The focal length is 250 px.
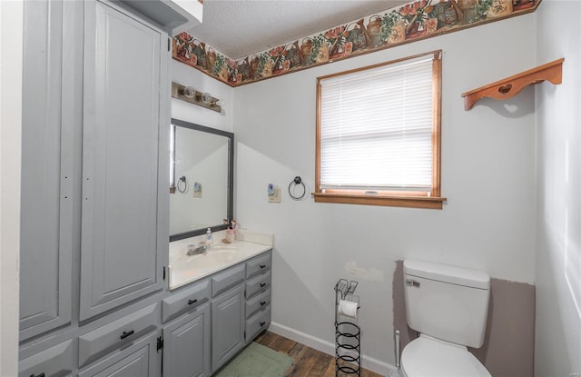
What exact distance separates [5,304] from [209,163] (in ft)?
6.41

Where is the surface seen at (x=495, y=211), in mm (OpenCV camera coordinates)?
(1258, 140, 1545)

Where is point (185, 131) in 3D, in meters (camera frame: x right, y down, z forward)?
(-0.90, -0.49, 2.15)

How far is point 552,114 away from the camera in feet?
3.94

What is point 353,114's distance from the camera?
1996 millimetres

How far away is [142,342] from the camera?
1325 mm

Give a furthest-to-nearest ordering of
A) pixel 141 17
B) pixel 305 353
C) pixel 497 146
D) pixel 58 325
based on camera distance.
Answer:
1. pixel 305 353
2. pixel 497 146
3. pixel 141 17
4. pixel 58 325

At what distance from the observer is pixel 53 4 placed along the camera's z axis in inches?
38.1

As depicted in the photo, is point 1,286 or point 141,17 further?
point 141,17

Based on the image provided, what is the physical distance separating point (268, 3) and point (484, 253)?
86.9 inches

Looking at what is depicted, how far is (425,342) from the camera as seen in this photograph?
151 cm

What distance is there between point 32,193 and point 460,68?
2316mm

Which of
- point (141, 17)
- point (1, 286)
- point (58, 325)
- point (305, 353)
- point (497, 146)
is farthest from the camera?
point (305, 353)

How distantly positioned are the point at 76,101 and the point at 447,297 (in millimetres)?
2156

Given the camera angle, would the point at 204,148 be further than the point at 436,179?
Yes

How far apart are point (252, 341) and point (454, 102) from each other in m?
2.46

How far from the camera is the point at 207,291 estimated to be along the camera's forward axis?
1697 millimetres

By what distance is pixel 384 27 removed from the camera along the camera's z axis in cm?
186

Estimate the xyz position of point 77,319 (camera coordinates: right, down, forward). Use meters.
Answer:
(-0.91, 0.56, 1.08)

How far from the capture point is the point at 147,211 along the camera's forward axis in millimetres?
1302

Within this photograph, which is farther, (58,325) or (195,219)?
(195,219)

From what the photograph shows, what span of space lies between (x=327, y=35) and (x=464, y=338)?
2.36 m

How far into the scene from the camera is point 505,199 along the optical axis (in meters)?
1.52
